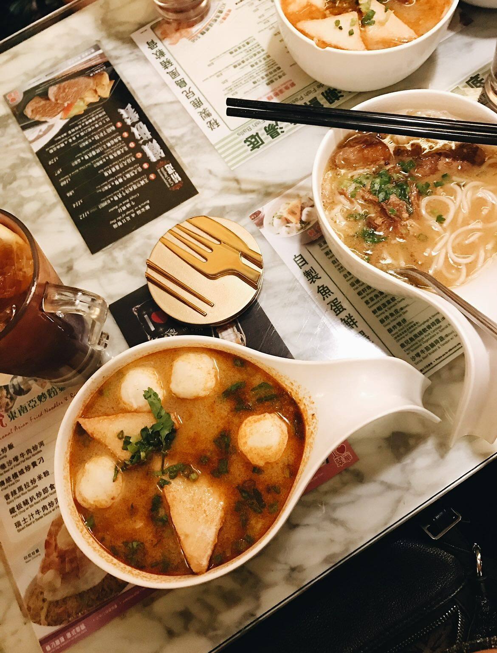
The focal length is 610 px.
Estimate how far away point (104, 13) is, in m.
0.515
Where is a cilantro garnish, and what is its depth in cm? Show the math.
Location: (151, 434)
Edges: (125, 469), (159, 399)
Span in the image = √((159 - 125)² + (469 - 399)²) = 78 px
Real span ≈ 4.5 cm
Distance from the camera = focal length · real span / span in the image = 610 · 4.5 / 78 = 35.2 cm
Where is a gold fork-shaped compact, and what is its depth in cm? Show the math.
Location: (205, 270)
Edges: (148, 285), (261, 256)
Span in the image = √((261 - 148)² + (285 - 256)²) = 117 px
Real span ≈ 8.0 cm
Distance from the camera = focal length · real span / span in the image = 610 · 8.0 / 117 = 41.7 cm
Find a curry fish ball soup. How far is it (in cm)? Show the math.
Location: (185, 460)
Edges: (87, 528), (283, 387)
Span in the image = √((283 - 87)² + (528 - 387)²) = 241 px
Real span ≈ 14.1 cm
Distance from the camera = focal length · real span / span in the image = 610 · 14.1 / 241 = 35.7 cm
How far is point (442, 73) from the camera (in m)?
0.457
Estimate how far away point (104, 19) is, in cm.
51.4
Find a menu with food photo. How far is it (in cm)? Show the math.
Location: (99, 149)
Edges: (48, 72), (148, 221)
Span in the image = √((148 - 48)² + (221 - 72)²) = 179 px
Real span ≈ 14.0 cm
Distance from the camera = focal length · real span / span in the image = 610 · 14.0 / 179 = 47.7 cm
